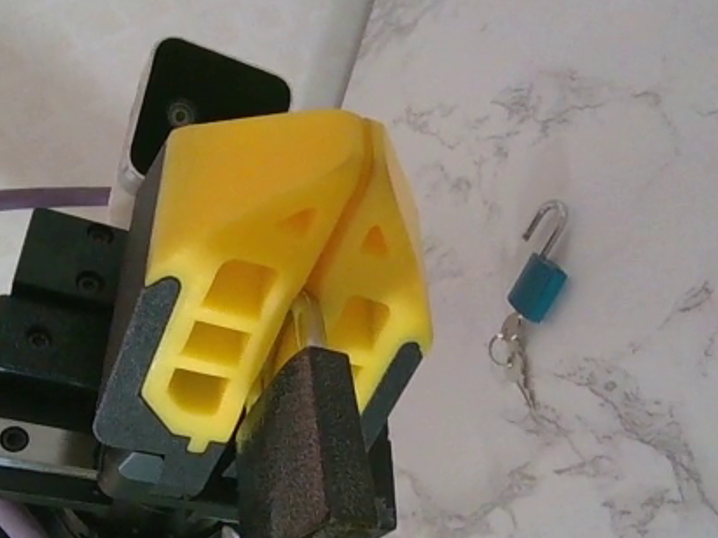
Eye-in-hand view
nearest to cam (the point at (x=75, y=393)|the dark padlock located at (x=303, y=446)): dark padlock located at (x=303, y=446)
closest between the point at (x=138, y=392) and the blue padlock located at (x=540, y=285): point at (x=138, y=392)
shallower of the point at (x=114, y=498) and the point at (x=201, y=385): point at (x=201, y=385)
